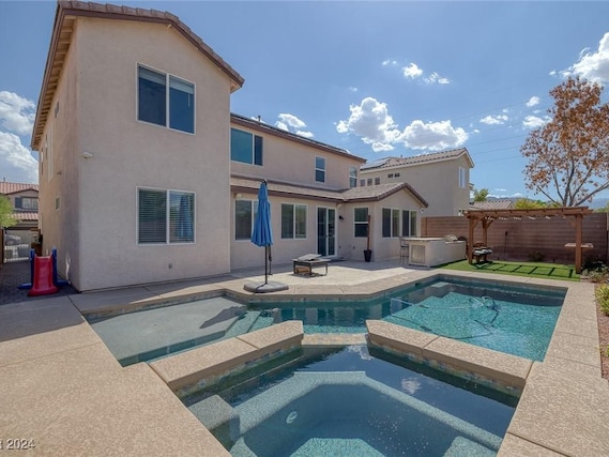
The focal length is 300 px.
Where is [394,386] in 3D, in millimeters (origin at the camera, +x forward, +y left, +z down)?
(4397, -1341, 2345)

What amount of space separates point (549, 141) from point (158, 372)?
28.7m

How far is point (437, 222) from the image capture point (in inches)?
801

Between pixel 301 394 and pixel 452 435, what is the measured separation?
6.40 feet

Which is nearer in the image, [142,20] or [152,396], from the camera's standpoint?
[152,396]

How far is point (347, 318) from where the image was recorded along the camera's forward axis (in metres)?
7.47

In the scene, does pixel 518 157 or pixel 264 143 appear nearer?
pixel 264 143

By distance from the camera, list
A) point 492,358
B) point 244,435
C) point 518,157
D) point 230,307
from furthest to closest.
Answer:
point 518,157 > point 230,307 > point 492,358 > point 244,435

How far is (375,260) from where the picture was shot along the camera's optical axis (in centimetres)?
1597

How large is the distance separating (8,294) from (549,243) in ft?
76.2

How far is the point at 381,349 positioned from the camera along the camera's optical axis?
17.9 ft

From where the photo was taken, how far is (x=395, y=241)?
17.4 m

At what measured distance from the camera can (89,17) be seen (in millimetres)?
8695

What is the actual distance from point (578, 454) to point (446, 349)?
223cm

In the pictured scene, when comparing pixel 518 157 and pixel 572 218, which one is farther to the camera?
pixel 518 157

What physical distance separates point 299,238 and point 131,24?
10162 millimetres

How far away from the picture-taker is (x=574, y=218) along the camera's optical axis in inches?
558

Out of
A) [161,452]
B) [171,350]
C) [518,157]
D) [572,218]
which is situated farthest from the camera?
[518,157]

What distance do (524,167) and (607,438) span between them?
88.4 feet

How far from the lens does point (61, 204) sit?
37.2 feet

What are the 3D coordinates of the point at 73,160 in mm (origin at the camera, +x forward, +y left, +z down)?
(9278, 6851, -2034)

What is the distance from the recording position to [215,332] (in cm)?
633

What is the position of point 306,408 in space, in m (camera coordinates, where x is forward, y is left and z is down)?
(4.00, -0.04, 2.39)
